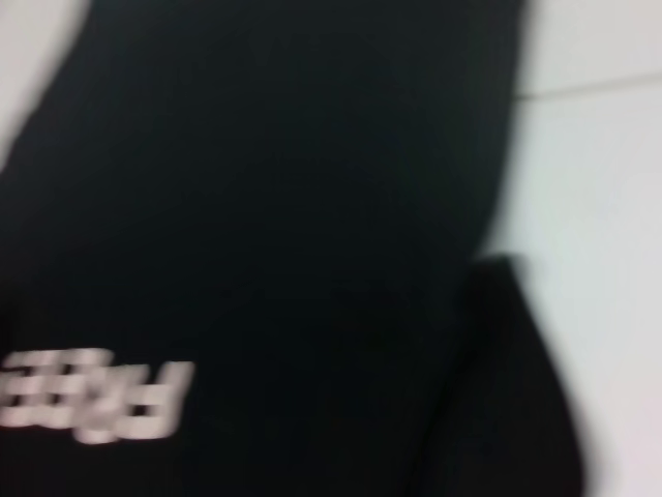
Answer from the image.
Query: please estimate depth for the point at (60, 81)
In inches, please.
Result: ~24.4 in
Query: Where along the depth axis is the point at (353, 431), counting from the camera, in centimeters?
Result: ~30.0 cm
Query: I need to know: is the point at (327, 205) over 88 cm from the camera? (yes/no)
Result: No
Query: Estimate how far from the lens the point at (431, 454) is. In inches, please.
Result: ~11.0 in
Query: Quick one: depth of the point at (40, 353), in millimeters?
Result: ~430 mm
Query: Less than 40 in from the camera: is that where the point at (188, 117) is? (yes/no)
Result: Yes
